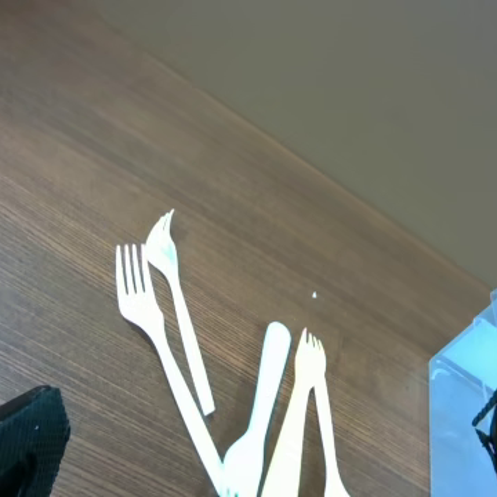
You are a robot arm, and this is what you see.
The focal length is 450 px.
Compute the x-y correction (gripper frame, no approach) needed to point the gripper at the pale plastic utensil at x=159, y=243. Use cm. left by 9.4 centimeters, down by 7.7 centimeters
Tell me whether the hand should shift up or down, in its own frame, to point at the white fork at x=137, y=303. down
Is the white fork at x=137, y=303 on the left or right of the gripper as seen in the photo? left
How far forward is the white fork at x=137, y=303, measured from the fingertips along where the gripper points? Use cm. 18.3 centimeters
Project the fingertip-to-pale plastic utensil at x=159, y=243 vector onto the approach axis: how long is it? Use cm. 24.4 centimeters
